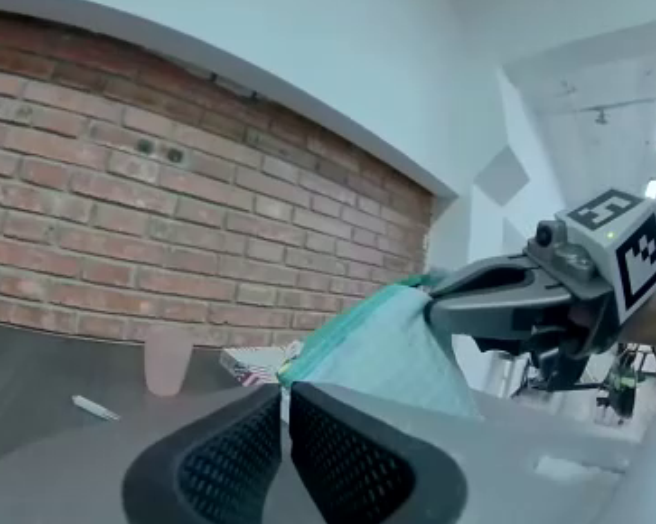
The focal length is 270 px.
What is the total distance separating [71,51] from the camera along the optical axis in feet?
1.150

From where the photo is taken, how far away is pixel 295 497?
0.768ft

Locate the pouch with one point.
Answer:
[394,347]

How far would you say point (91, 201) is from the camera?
1.429 ft

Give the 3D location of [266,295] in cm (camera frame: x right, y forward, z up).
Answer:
(-16.3, 71.8, -9.1)

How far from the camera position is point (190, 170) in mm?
567

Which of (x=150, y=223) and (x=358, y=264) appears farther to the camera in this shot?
(x=358, y=264)

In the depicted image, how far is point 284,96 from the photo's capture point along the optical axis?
0.620 metres

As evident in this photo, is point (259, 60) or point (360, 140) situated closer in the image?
point (259, 60)

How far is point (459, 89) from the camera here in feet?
3.582

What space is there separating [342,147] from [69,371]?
0.906 meters

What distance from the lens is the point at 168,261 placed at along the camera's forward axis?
0.552 meters

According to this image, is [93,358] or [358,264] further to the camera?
[358,264]

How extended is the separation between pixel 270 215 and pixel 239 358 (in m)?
0.375

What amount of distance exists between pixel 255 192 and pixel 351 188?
0.347 metres

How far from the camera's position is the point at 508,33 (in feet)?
3.344

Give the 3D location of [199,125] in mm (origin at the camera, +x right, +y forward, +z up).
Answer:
(-305, 570, 331)

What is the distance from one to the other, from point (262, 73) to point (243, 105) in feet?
0.417
